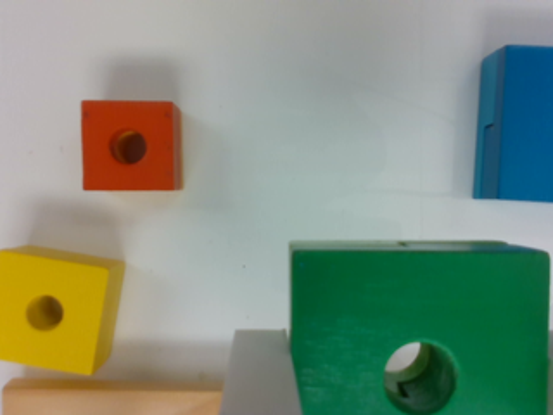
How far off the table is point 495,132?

About 20 mm

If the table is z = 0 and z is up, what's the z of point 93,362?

About 28 mm

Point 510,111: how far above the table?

About 26 mm

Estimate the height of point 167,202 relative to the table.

About 0 mm

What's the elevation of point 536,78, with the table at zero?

About 26 mm

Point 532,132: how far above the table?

About 26 mm

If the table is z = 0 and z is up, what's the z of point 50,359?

About 29 mm

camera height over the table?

About 269 mm

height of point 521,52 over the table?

About 26 mm

